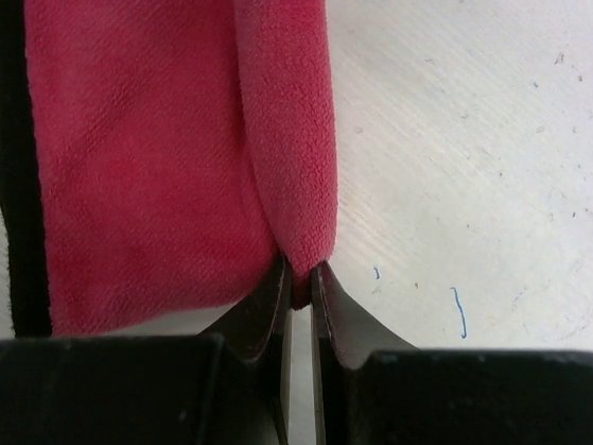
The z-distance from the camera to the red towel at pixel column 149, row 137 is 15.8 cm.
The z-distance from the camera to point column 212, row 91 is 16.2 cm.
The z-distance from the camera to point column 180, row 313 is 16.2 cm.
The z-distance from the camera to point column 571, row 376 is 3.2 cm.
